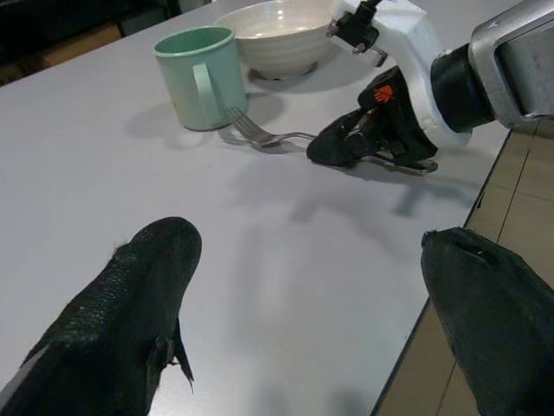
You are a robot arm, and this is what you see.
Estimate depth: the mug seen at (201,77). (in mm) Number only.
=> 311
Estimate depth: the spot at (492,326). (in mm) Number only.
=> 70
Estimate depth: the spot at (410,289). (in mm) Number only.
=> 203
